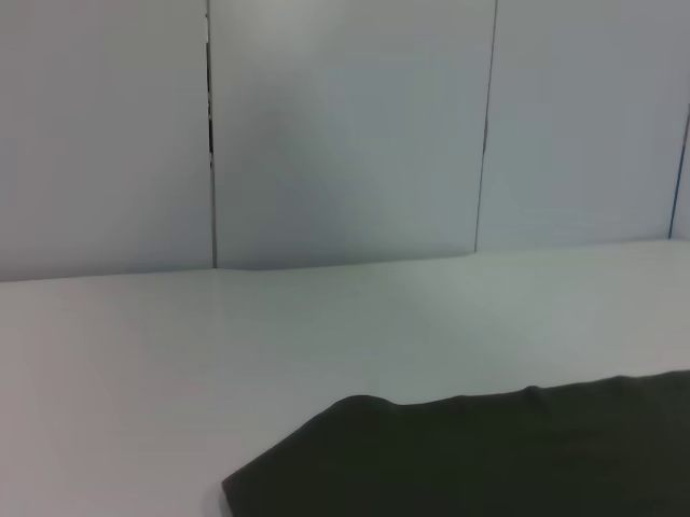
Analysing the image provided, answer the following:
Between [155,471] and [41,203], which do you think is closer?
[155,471]

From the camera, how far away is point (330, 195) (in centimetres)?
84.7

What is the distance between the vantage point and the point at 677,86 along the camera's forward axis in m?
0.97

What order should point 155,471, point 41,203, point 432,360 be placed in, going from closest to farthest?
1. point 155,471
2. point 432,360
3. point 41,203

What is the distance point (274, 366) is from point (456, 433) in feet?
0.58

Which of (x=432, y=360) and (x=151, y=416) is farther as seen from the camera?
(x=432, y=360)

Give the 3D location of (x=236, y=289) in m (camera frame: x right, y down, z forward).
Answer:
(-0.119, 0.032, 0.771)

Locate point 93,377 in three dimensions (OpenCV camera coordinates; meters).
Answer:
(-0.202, 0.095, 0.547)

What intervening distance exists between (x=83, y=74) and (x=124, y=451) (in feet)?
1.52

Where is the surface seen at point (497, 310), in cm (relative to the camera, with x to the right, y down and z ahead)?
(17.4, 5.3, 71.8)

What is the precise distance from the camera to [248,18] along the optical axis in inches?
29.90

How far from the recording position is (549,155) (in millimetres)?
930

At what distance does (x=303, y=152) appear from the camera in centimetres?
82.1

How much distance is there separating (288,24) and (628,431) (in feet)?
1.86

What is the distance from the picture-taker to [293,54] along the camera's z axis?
0.78 m

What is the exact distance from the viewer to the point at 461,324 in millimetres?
675

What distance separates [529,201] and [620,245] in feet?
0.55

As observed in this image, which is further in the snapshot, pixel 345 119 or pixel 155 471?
pixel 345 119

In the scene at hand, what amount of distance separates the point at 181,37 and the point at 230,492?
53.7 cm

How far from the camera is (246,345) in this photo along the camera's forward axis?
61.7 centimetres

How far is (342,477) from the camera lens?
41.7cm

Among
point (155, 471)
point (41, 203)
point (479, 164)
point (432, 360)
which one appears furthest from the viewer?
point (479, 164)

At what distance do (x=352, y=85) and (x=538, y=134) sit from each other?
11.10 inches
